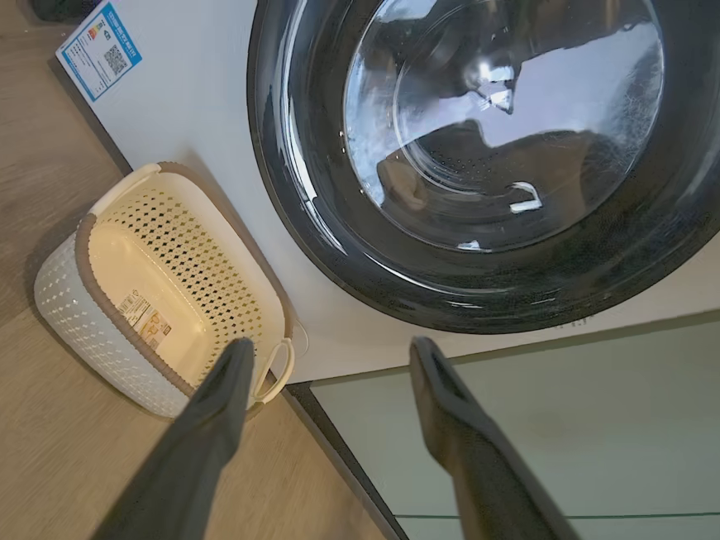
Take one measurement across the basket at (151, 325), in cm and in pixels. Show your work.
Real span ≈ 24.2 cm
Edge pixels: (96, 370), (248, 248)
Apparent span = √((248 - 96)² + (370 - 248)²) = 195 px
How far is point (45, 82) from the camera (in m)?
0.531
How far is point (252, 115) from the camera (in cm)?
43.8
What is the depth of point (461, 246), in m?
0.488
